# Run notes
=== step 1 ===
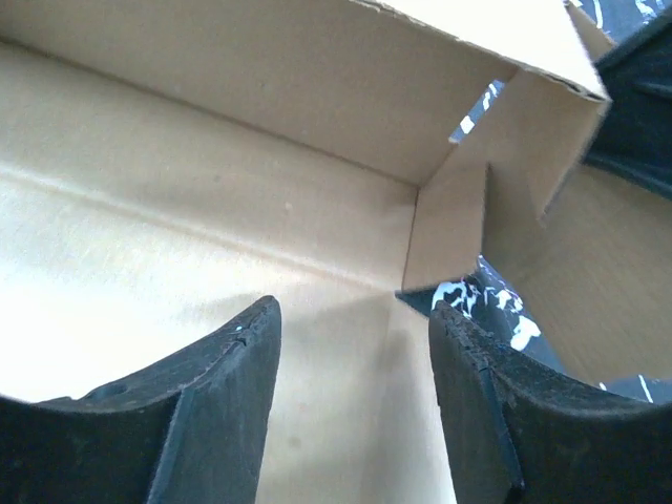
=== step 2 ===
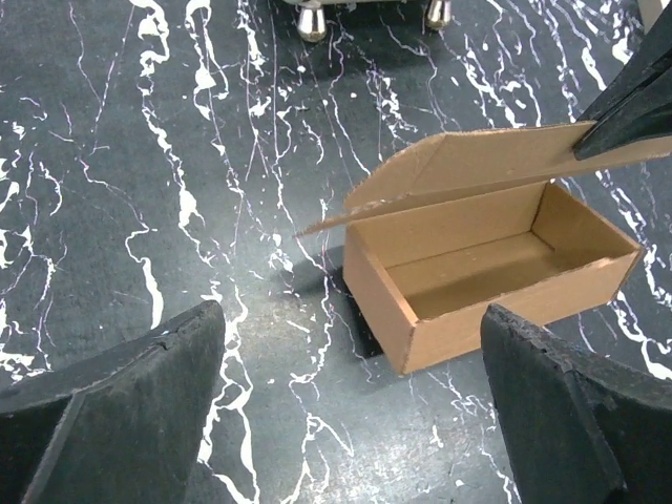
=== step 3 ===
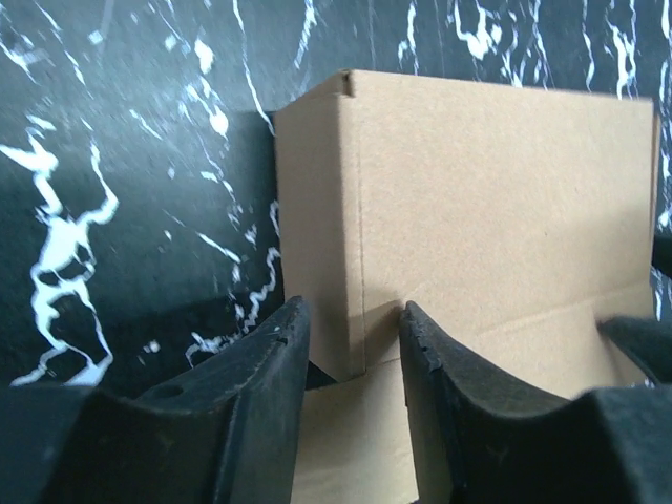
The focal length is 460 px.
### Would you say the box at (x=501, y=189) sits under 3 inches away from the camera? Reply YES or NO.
NO

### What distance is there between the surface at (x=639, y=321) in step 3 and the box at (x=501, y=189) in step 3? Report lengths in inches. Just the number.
3.7

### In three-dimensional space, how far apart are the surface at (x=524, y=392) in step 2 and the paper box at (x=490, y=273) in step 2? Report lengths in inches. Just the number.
9.8

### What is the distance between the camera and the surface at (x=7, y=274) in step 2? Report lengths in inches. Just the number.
11.7

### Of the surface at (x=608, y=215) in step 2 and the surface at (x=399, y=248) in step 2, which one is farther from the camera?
surface at (x=608, y=215) in step 2

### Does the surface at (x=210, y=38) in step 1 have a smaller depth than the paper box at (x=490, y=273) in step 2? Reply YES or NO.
YES

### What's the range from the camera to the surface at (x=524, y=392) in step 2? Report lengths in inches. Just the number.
4.2

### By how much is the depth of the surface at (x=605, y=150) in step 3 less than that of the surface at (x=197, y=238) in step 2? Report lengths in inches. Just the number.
5.3

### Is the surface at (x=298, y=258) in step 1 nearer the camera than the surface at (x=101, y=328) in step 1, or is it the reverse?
surface at (x=101, y=328) in step 1

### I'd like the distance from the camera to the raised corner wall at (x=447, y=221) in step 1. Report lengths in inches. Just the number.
6.4

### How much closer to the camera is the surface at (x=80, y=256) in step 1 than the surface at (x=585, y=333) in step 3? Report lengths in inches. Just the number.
1.9

